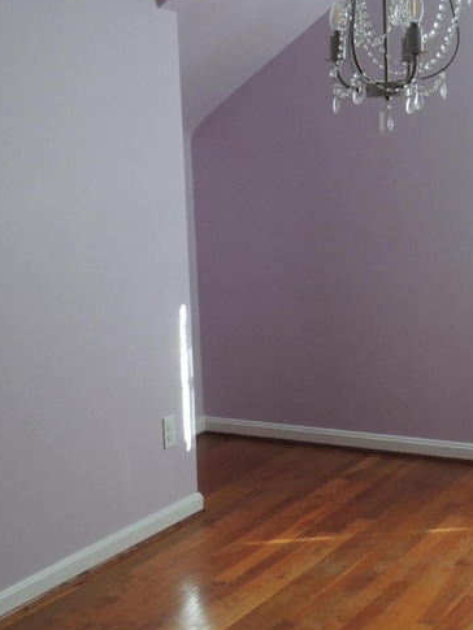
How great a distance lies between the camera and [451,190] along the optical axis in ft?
16.5

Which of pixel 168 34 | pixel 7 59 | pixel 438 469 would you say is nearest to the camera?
pixel 7 59

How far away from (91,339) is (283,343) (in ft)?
5.74

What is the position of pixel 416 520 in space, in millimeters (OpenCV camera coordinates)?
(682, 779, 4401)

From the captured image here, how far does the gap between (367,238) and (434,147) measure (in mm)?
523

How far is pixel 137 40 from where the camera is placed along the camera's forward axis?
4079 millimetres

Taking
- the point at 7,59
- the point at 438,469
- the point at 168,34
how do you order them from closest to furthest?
the point at 7,59 < the point at 168,34 < the point at 438,469

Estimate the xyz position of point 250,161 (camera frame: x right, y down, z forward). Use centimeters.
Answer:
(7, -74, 544)

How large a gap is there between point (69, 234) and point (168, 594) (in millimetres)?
1234

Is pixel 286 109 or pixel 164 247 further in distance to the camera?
pixel 286 109

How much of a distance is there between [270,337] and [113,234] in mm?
1693

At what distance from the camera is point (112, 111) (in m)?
3.98

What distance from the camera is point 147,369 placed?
13.9ft

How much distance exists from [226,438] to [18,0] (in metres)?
2.74

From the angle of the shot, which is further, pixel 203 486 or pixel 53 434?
pixel 203 486

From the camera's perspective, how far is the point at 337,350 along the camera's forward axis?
5.40 m

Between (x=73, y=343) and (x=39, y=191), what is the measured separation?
542 millimetres

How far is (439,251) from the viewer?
5.09m

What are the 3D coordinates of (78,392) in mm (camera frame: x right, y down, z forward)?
(-544, 269, 3891)

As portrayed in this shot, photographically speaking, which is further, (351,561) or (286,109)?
(286,109)

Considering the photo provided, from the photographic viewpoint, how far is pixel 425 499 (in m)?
4.65

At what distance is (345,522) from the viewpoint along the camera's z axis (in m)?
4.39

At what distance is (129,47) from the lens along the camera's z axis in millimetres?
4040
